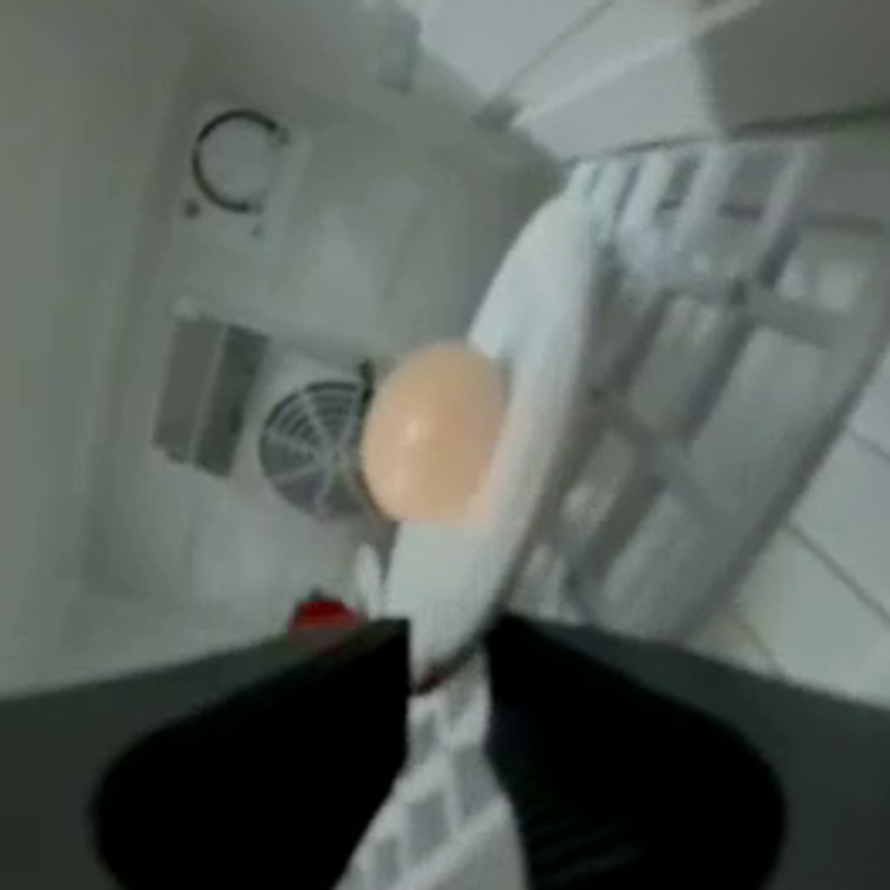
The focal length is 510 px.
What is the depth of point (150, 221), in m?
0.216
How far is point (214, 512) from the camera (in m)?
0.273
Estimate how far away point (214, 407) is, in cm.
25.1
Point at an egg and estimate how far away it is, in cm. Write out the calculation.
Pixel: (434, 431)
Edge pixels: (401, 521), (461, 341)
Size in the image = √((461 − 401)² + (521 − 341)²) = 190 px
Physical size ≈ 5.4 cm
Distance = focal length × physical size / size in the image = 510 × 5.4 / 190 = 14.5 cm
